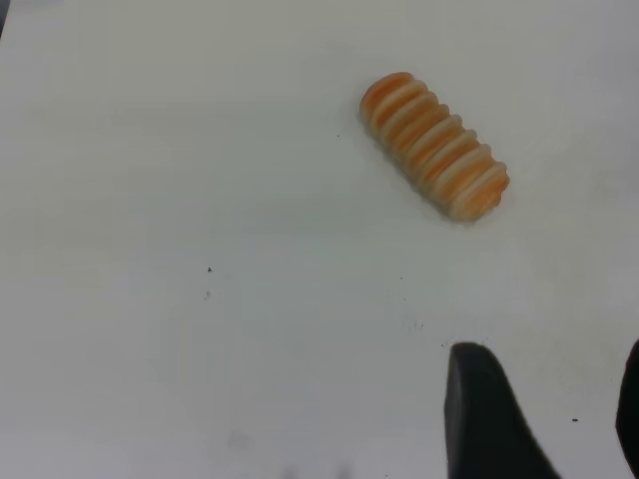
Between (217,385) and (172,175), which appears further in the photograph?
(172,175)

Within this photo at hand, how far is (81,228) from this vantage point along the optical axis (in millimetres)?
499

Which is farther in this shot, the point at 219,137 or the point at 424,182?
the point at 219,137

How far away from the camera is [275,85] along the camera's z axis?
1.823 ft

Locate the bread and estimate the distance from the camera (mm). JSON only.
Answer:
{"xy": [435, 146], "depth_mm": 490}

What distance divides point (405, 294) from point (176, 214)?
0.20m

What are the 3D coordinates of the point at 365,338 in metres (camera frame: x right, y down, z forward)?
(0.030, 0.071, 0.468)

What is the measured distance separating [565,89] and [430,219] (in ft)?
0.60

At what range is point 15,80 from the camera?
0.55 meters

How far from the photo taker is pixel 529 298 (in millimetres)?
483

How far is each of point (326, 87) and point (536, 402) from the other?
319 millimetres

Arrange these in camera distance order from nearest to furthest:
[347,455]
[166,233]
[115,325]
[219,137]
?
1. [347,455]
2. [115,325]
3. [166,233]
4. [219,137]

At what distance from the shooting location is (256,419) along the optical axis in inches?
17.48

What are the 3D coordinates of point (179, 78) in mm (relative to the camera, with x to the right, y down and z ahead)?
(-133, -153, 556)

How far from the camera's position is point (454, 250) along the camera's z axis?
19.60 inches

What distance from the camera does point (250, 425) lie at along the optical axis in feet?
1.45

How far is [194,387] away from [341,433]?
0.11 meters

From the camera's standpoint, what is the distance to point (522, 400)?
0.45 m
